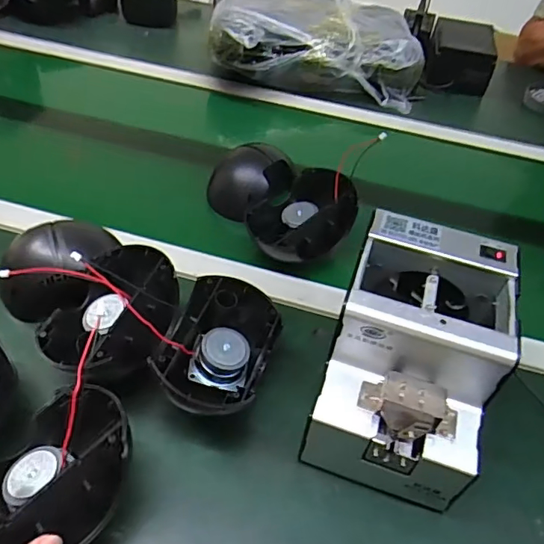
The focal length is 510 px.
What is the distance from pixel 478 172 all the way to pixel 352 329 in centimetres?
94.4

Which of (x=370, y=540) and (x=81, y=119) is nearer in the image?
(x=370, y=540)

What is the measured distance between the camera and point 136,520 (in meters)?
0.391

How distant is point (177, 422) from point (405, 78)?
0.746m

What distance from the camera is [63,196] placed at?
3.832ft

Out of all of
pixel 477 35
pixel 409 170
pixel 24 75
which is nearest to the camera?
pixel 477 35

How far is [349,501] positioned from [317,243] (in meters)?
0.274

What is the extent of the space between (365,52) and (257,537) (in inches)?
31.41

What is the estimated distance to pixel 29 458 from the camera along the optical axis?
36.7 cm

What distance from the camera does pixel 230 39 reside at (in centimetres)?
82.8

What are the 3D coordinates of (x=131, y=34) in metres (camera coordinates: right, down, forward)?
(-0.290, -0.493, 1.051)

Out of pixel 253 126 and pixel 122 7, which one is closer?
pixel 253 126

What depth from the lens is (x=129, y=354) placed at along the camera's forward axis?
440mm

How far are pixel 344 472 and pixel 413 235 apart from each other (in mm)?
207

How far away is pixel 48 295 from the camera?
482 millimetres

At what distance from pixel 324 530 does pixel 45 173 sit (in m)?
1.031

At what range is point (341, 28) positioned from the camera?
2.970ft

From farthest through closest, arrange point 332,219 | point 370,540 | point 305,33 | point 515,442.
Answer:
point 305,33, point 332,219, point 515,442, point 370,540

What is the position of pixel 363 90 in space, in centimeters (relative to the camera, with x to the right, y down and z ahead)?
(16.3, -32.2, 90.3)

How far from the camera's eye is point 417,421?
1.194ft

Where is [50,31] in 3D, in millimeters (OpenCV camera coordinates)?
(-443, -482, 1016)

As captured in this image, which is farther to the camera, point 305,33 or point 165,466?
point 305,33

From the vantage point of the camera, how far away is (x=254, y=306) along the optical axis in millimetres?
474
